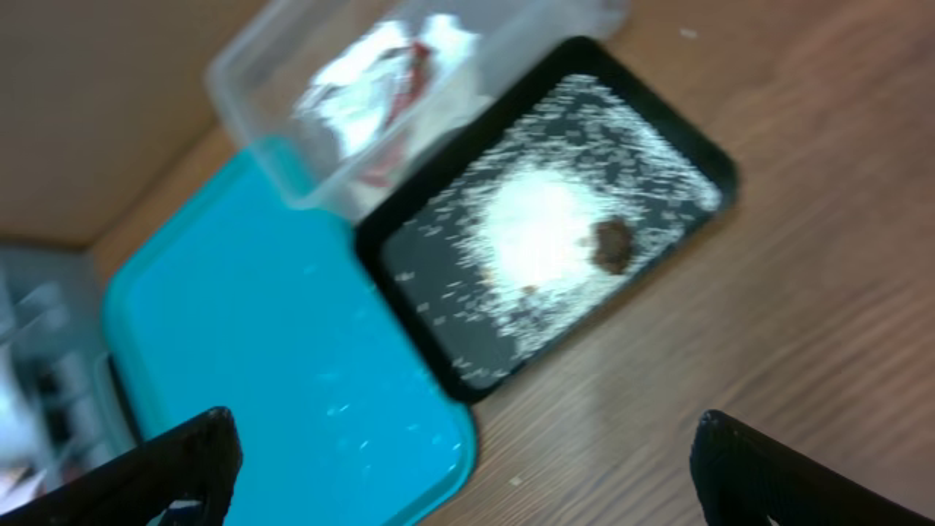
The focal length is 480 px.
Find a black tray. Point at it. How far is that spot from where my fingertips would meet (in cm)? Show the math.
Where the fingertips would meet: pixel (462, 435), depth ≈ 9.5 cm
Black tray: pixel (579, 117), depth ≈ 41.0 cm
Ahead = object depth − fingertip depth = 41.0 − 9.5 = 31.5 cm
Right of the fingertips ≈ 10.0 cm
Down from the fingertips ≈ -15.9 cm
Distance = √(ahead² + right² + down²) = √(31.5² + 10.0² + (-15.9)²) = 36.7 cm
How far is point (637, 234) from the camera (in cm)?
37.5
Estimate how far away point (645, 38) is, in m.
0.405
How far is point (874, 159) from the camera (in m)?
0.332
